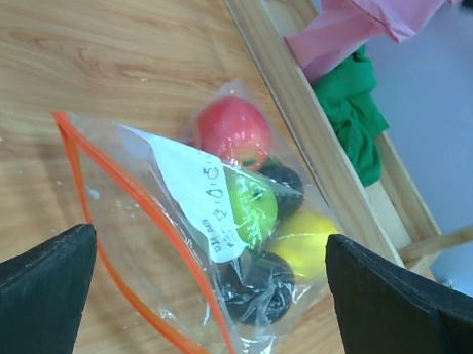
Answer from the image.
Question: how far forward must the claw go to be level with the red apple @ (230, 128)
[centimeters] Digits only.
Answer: 20.6

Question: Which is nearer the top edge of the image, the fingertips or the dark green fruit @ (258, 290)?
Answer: the fingertips

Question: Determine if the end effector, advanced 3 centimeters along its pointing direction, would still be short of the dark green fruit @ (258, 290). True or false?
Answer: true

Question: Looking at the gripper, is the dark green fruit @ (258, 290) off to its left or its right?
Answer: right

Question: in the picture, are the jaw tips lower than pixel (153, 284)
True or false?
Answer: false

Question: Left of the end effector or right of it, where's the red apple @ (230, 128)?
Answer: right

